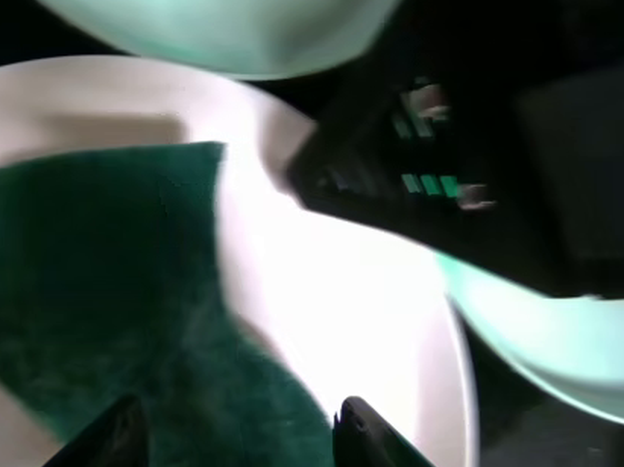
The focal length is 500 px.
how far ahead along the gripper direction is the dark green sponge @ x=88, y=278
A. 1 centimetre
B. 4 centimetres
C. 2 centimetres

B

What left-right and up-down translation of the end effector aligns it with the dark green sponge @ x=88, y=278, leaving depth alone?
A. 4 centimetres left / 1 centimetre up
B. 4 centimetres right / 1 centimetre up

A

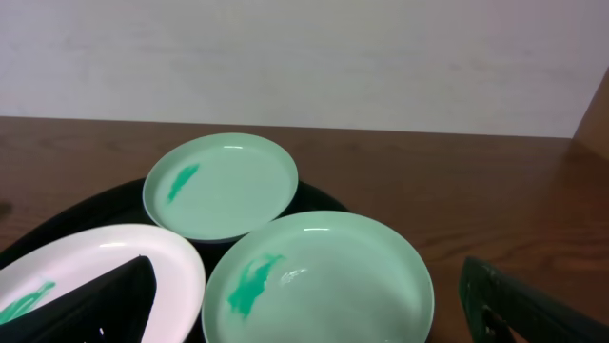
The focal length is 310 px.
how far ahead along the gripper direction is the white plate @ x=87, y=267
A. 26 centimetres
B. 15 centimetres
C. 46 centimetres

B

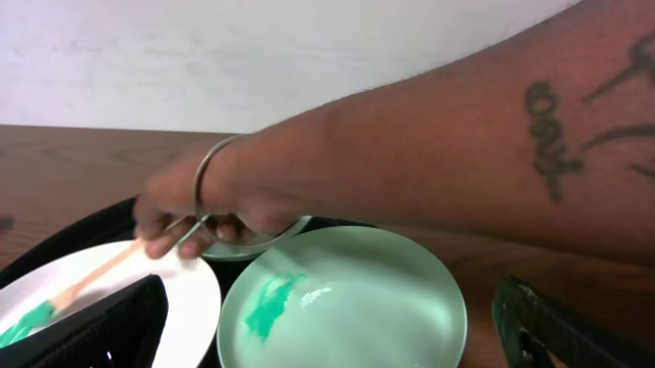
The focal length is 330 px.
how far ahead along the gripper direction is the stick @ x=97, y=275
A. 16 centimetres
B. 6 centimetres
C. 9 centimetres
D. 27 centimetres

A

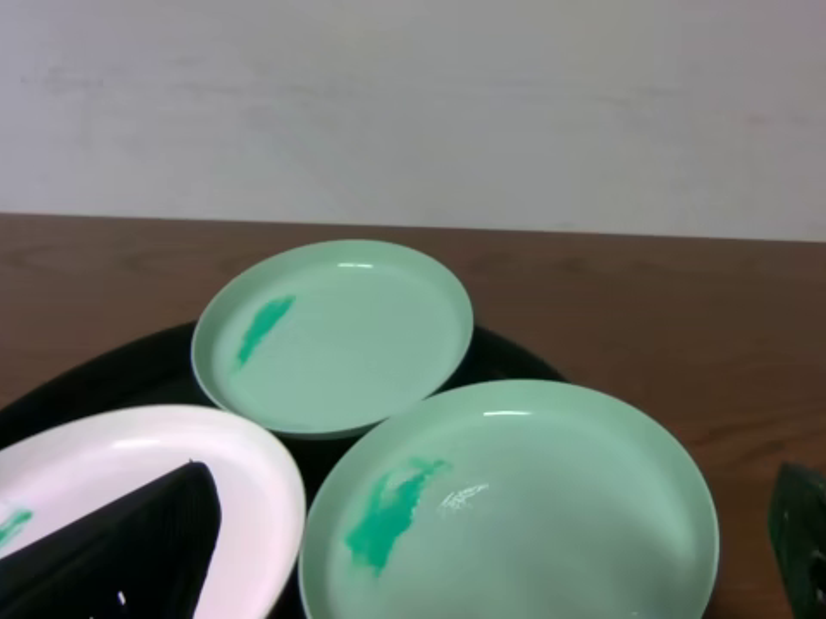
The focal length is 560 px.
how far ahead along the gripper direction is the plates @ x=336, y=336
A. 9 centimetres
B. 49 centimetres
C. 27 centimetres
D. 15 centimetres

C

